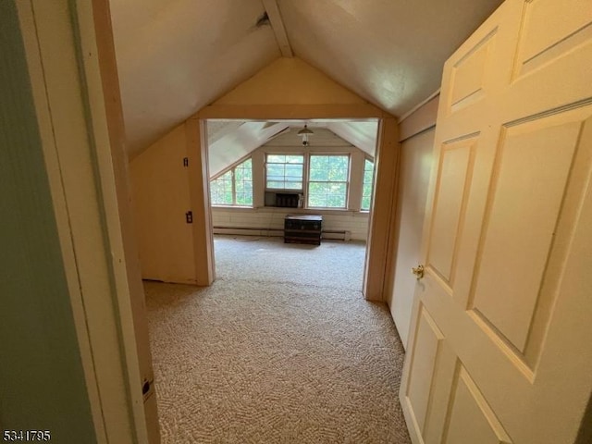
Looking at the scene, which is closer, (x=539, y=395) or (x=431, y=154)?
(x=539, y=395)

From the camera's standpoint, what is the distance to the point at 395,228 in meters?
2.41

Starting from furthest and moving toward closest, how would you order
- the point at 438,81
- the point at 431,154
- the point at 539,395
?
the point at 431,154 > the point at 438,81 > the point at 539,395

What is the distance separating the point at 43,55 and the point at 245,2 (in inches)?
62.7

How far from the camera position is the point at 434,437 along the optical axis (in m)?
1.00

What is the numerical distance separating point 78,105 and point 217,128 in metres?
3.41

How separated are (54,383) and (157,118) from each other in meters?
2.26

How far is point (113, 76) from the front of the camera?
437 millimetres

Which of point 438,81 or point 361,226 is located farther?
point 361,226

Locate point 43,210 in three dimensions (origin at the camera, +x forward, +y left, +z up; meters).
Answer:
(0.32, 0.33, 0.02)

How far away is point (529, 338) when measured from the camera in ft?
1.90

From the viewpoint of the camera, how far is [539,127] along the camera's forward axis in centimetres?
58

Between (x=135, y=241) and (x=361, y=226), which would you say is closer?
(x=135, y=241)

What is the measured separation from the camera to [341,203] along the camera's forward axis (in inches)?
210

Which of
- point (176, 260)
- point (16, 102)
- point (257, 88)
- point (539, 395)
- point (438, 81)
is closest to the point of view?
point (16, 102)

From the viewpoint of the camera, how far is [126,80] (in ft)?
4.90

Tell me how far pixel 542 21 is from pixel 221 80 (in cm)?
208

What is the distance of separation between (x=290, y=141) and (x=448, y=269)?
4639mm

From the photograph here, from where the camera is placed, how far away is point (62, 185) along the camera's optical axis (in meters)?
0.33

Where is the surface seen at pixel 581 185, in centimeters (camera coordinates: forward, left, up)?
(48, -55, 7)

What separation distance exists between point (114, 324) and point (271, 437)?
129 cm

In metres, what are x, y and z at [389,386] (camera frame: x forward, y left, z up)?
(1.60, -0.61, -1.06)

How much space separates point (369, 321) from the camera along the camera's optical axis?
2.29 meters
